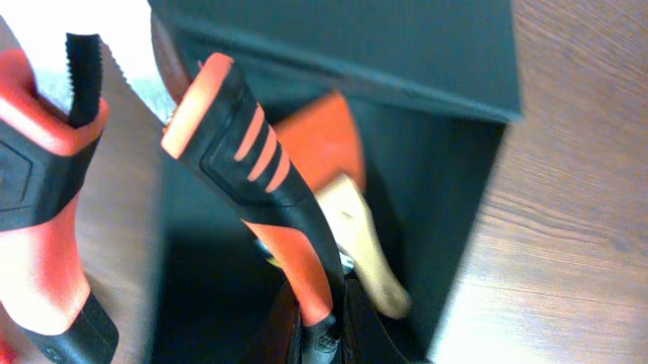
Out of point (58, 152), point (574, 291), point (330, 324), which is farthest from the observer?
point (574, 291)

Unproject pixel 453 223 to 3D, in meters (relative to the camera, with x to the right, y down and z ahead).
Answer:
(0.096, 0.031, 0.247)

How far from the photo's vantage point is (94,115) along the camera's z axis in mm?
58

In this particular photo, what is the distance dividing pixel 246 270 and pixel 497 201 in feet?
0.81

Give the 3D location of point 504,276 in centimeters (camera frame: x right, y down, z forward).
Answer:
(19.7, 10.3, 35.7)

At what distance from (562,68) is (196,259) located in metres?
0.36

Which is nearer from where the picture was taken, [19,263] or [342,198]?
[19,263]

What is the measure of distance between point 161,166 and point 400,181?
7.26 inches

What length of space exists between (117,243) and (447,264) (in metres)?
0.24

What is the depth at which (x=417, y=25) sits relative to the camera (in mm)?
181

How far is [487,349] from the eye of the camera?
382mm

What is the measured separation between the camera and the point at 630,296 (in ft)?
1.47

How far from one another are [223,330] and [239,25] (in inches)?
7.85

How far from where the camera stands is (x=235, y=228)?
0.24 meters

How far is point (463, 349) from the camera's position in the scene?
36.8 cm

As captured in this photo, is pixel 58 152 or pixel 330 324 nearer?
pixel 58 152

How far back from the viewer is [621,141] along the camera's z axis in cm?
36.0

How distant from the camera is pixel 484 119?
228mm

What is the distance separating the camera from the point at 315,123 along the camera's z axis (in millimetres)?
229

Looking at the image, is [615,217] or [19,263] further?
[615,217]

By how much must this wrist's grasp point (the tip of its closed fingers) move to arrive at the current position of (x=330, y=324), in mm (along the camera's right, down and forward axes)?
(2, 1, -15)

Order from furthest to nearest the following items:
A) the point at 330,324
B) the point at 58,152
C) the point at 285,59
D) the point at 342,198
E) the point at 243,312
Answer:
the point at 243,312
the point at 342,198
the point at 285,59
the point at 330,324
the point at 58,152

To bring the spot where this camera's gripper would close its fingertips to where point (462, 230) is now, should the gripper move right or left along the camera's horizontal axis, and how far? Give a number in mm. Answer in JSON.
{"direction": "right", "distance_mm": 101}

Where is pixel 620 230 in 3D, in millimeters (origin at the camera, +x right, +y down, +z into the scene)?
(365, 58, 401)

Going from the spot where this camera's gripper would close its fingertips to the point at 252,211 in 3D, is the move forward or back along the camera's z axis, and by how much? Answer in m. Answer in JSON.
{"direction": "back", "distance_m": 0.028}

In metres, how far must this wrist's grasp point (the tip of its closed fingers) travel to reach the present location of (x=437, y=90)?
0.13

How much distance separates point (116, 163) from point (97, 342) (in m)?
0.16
